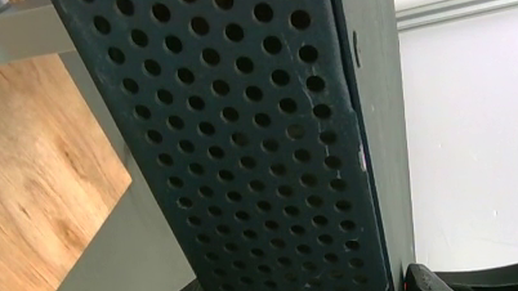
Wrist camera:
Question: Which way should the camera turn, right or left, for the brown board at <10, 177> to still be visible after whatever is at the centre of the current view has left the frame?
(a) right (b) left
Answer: (b)

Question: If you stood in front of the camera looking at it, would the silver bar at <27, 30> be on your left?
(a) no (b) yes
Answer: (a)

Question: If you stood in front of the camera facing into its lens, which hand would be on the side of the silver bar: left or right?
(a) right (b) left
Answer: (a)

